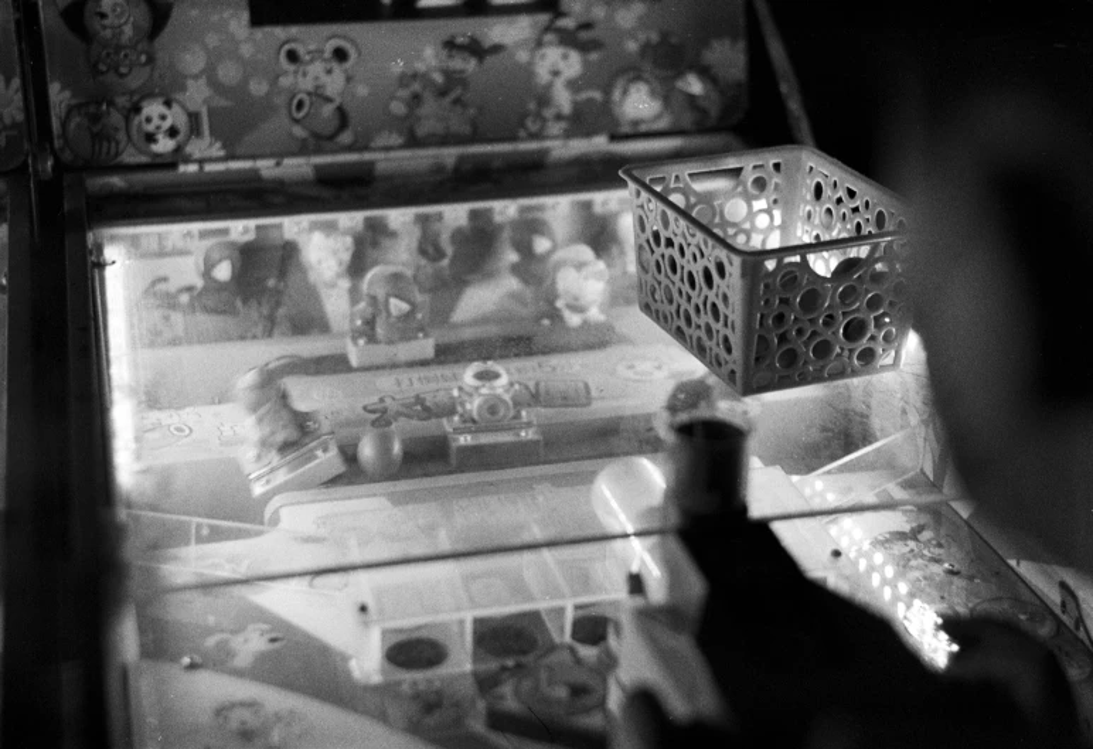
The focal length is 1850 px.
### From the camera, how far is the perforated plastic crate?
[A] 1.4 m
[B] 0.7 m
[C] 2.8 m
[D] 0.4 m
[A] 1.4 m

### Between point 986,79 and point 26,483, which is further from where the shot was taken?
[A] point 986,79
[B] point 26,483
[A] point 986,79

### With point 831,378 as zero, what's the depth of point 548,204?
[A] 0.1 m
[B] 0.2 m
[B] 0.2 m

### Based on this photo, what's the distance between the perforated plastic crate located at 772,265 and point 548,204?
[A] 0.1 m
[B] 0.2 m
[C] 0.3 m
[C] 0.3 m

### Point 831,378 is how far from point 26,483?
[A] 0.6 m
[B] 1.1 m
[A] 0.6 m

